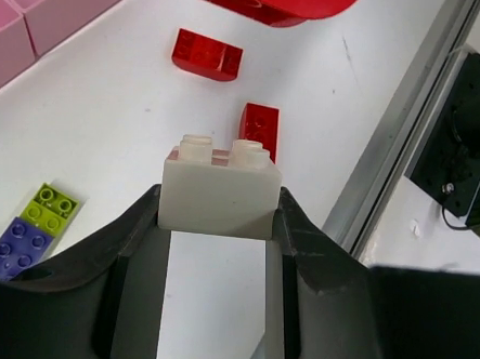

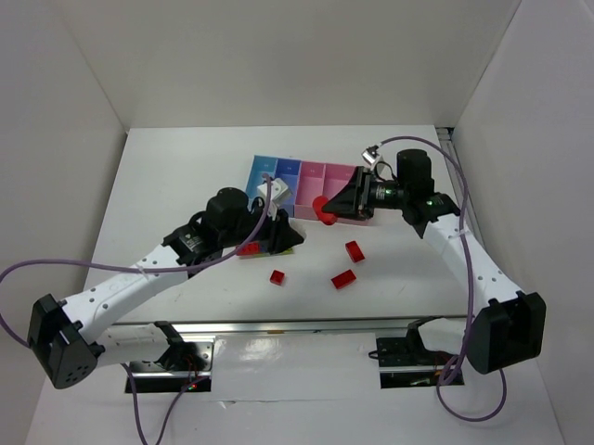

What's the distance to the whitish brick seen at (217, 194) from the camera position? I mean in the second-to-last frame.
It's about 12.1 cm away.
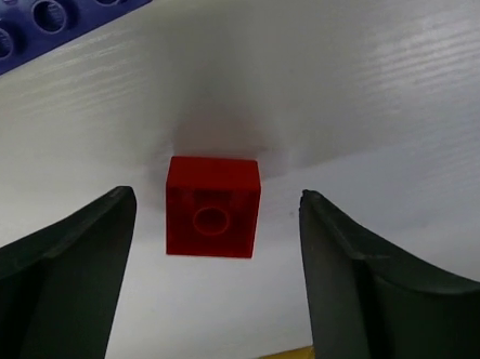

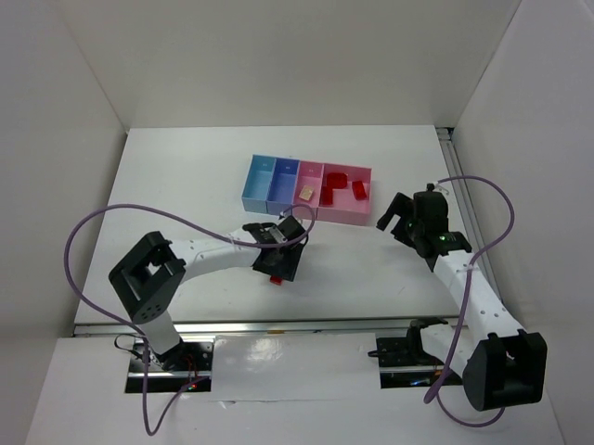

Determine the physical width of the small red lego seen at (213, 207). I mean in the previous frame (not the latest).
Something like 3.1 cm.
